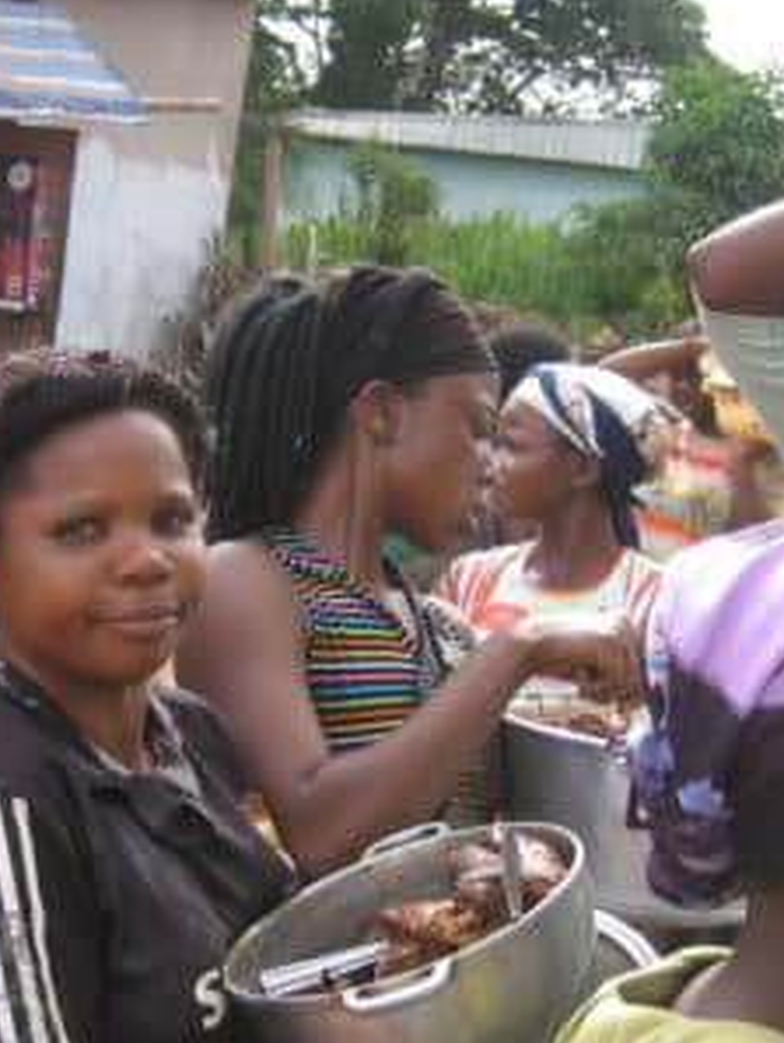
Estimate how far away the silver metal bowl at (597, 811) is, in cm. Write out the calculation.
Edge pixels: (512, 712), (726, 929)
Actual span ≈ 38.7 cm
Apparent span = sqrt((726 - 512)^2 + (929 - 712)^2) = 305 px
Focal length ≈ 1750 px
Distance from the camera = focal length * actual span / apparent span = 1750 * 38.7 / 305 = 222.0 cm
